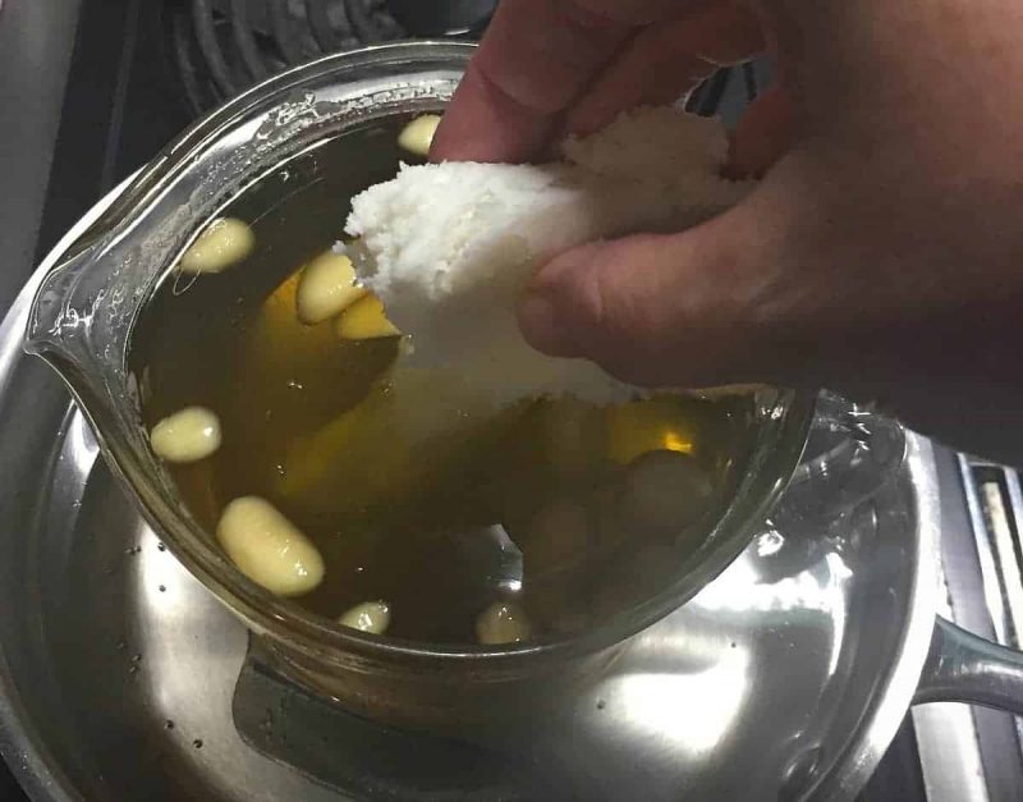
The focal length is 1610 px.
### Tell me which of the glass cup rim and the spot at 739,320 sits nearer to the lens.
spot at 739,320

### how far the white shea butter chunk at pixel 519,227 from the glass cup rim at pixel 294,617
(in inches)
3.2

### need distance the peeled garlic clove at pixel 269,548 to the spot at 532,376
(in inches)
2.5

### In this picture, how far from the camera is the white shea butter chunk at pixel 519,227? (in inches)
11.2

### Is the peeled garlic clove at pixel 269,548 out past 7.4 in from the camera? Yes or no?
Yes

### Calculate the distance from the spot at 739,320 to the spot at 929,186. (in inches)
1.4

### Assess if the spot at 532,376 is at a larger distance from the camera than the spot at 876,184. Yes or no?
Yes

